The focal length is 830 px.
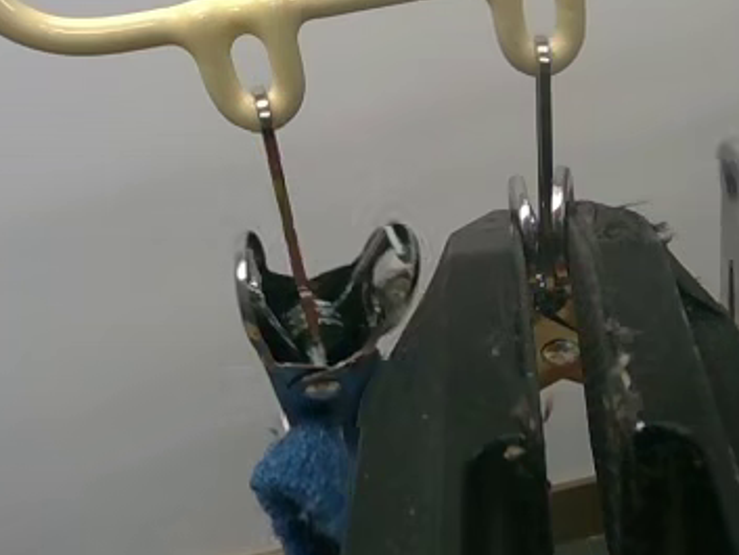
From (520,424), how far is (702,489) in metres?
0.015

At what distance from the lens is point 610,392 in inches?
2.64

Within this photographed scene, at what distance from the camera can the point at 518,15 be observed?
11.2 centimetres

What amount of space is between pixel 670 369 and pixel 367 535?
0.028 m

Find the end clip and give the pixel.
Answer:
[325,306]

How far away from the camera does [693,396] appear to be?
6.5 cm

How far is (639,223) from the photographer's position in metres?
0.090

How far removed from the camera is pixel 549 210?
11.4cm

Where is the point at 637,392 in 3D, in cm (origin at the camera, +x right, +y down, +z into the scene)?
(2.2, 0.9, 6.6)

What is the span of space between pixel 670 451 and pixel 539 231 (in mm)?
53

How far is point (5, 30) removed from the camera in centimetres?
11.0

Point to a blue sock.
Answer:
(310, 495)

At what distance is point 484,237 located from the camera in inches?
3.91

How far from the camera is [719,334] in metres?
0.073

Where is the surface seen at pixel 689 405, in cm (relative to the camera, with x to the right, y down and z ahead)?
(2.6, 1.0, 6.4)

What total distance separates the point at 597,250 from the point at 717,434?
0.026 m
